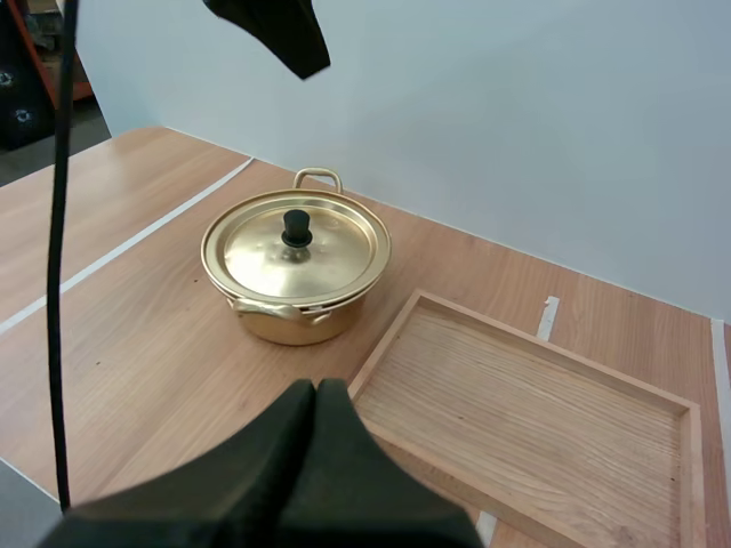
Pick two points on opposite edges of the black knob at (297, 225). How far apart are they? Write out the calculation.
True size ≈ 3.3 cm
Endpoints: (295, 247), (299, 211)
Size in pixels = √((299 - 295)² + (247 - 211)²) = 36 px
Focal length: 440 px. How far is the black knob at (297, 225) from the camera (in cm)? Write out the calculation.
Depth = focal length · true size / size in pixels = 440 · 3.3 / 36 = 40.3 cm
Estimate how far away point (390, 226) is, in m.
0.56
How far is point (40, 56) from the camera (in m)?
2.10
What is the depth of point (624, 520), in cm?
31.0
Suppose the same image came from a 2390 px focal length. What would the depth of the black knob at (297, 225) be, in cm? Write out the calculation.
Depth = focal length · true size / size in pixels = 2390 · 3.3 / 36 = 219.1 cm
